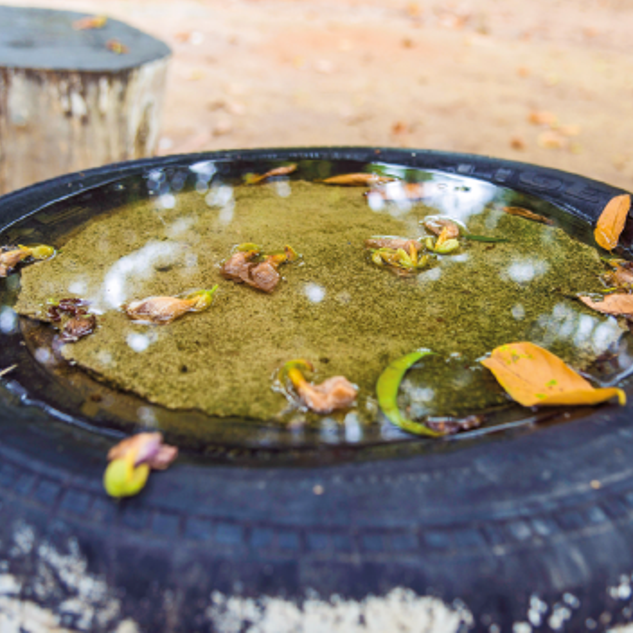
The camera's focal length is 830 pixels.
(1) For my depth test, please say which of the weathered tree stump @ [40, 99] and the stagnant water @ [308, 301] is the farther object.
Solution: the weathered tree stump
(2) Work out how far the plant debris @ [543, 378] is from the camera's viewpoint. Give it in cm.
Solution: 44.4 cm
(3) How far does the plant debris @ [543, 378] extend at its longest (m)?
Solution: 0.080 m
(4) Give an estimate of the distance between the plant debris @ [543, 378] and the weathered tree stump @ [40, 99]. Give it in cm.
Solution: 63.6 cm
